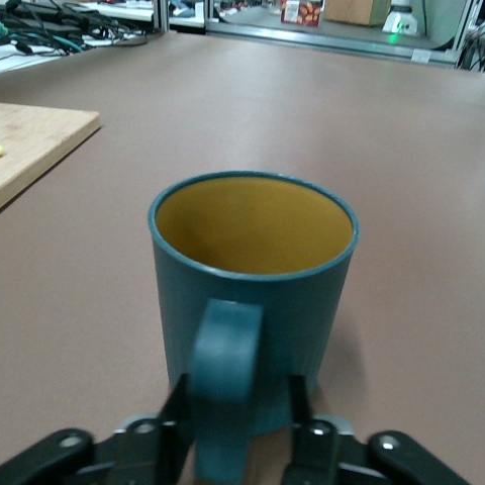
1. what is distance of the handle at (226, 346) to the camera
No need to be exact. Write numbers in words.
one hundred twelve millimetres
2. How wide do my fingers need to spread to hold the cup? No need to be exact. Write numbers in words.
sixty-eight millimetres
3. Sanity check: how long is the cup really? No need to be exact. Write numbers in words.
one hundred fourteen millimetres
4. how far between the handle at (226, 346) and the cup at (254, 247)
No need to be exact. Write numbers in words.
eighty-three millimetres
